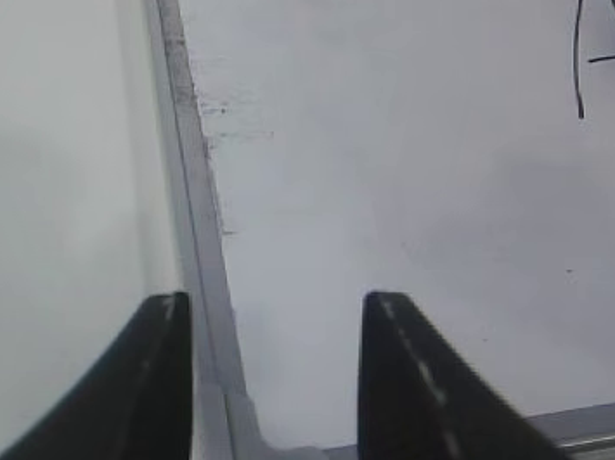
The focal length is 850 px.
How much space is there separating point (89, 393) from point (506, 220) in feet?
1.01

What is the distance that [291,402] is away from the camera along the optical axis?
1.066 ft

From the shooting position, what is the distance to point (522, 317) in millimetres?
354

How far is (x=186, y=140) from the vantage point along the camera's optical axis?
0.38 m

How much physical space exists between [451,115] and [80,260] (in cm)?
18.4

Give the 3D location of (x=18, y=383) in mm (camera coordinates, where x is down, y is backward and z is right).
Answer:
(57, -323, -108)

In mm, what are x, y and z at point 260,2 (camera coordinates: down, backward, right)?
(-119, -437, -24)

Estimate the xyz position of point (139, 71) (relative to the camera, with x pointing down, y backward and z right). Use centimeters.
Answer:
(-7.8, -41.2, -8.3)

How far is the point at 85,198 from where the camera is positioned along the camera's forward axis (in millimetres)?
370

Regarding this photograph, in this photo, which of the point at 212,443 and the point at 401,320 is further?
the point at 212,443

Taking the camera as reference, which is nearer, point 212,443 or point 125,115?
point 212,443

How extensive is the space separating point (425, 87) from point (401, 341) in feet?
1.07

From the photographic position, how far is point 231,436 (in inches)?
12.42

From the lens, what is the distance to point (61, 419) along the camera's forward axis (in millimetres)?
86

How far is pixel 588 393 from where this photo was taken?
34.0 centimetres

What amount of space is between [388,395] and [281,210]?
26.9 cm

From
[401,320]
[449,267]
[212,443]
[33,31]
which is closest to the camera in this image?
[401,320]

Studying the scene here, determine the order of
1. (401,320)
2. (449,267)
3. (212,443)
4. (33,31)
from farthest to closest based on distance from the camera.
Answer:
(33,31)
(449,267)
(212,443)
(401,320)

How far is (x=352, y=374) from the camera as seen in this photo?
1.095 ft

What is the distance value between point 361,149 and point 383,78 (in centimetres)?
4.7

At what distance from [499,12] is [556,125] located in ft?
0.26

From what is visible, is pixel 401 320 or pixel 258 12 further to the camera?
pixel 258 12

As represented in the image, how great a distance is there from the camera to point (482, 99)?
1.359 feet
